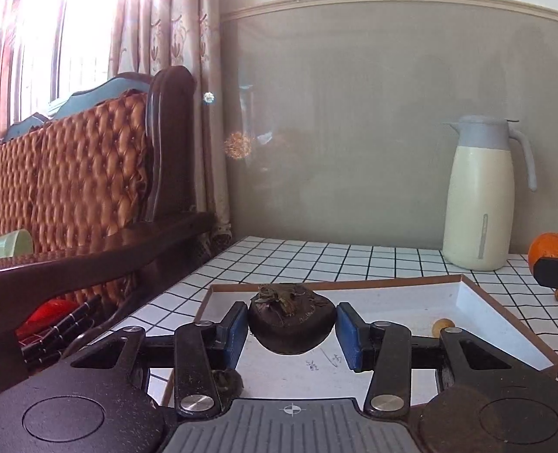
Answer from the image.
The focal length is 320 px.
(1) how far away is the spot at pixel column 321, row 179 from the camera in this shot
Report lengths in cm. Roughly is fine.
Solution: 70
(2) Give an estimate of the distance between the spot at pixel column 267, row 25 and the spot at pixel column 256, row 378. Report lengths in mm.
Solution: 721
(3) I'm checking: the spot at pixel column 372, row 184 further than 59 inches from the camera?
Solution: no
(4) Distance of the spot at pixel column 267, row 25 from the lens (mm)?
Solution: 658
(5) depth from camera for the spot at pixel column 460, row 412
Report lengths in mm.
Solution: 51
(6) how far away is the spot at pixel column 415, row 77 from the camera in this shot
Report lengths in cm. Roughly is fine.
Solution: 58
